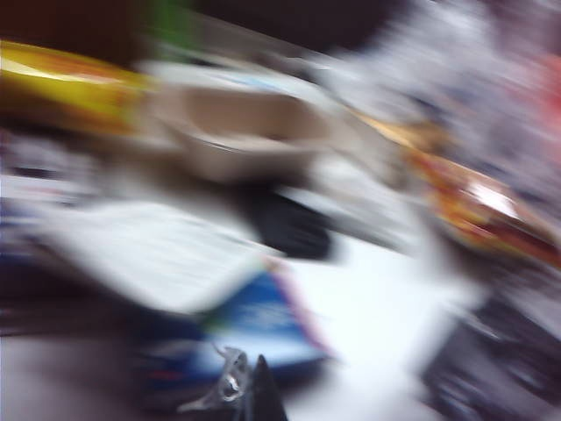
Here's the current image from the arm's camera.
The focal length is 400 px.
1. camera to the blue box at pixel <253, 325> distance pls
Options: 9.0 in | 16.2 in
9.0 in
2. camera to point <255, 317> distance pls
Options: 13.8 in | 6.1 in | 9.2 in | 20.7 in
9.2 in
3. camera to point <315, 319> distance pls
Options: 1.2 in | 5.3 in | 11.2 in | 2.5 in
11.2 in
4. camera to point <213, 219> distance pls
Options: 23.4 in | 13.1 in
13.1 in
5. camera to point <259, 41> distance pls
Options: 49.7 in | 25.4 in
25.4 in
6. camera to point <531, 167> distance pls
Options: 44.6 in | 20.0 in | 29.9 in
20.0 in
